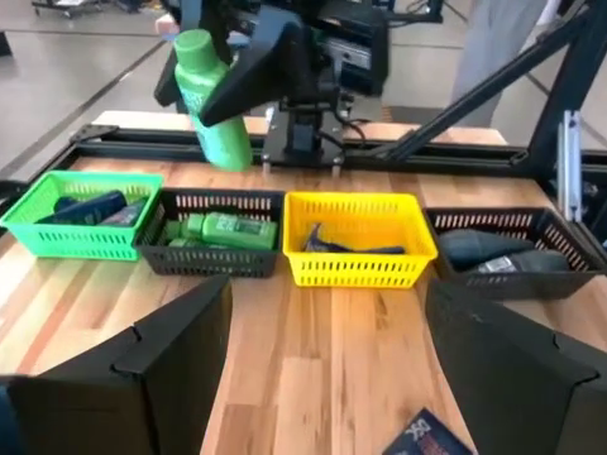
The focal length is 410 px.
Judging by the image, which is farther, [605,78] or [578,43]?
[605,78]

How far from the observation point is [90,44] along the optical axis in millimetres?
4169

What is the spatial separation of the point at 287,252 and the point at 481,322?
328 mm

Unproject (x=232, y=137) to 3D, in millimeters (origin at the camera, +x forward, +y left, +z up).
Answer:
(262, 46, 58)

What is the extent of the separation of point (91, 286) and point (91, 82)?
3.496m

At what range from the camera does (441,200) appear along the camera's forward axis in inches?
23.16

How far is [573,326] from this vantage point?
1.369ft

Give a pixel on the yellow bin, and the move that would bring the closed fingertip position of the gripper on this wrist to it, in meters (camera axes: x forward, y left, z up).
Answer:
[361, 240], offset (0.402, -0.064, 0.003)

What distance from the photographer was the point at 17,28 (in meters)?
4.496

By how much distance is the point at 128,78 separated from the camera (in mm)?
3427

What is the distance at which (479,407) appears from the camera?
8.3 cm

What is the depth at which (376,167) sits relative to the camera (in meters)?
0.642

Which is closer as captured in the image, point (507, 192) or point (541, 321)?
point (541, 321)

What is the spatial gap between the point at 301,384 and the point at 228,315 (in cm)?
27.9

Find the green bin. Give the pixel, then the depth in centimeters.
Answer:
[82, 216], 45.8 centimeters

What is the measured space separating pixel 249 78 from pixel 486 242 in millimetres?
333

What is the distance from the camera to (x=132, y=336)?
0.231ft

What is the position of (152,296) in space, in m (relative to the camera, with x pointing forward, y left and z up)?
(0.428, 0.160, -0.073)

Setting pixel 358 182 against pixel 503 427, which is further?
pixel 358 182
